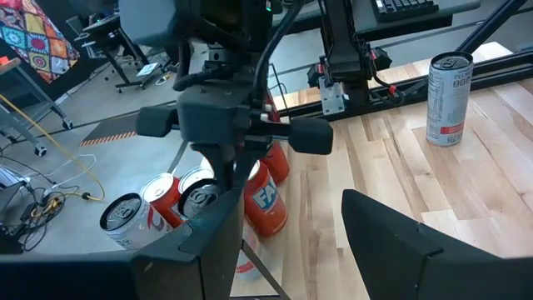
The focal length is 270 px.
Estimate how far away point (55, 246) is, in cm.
198.7
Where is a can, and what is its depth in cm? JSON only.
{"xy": [452, 63], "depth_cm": 40.2}
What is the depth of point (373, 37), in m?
0.816
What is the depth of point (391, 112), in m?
0.600
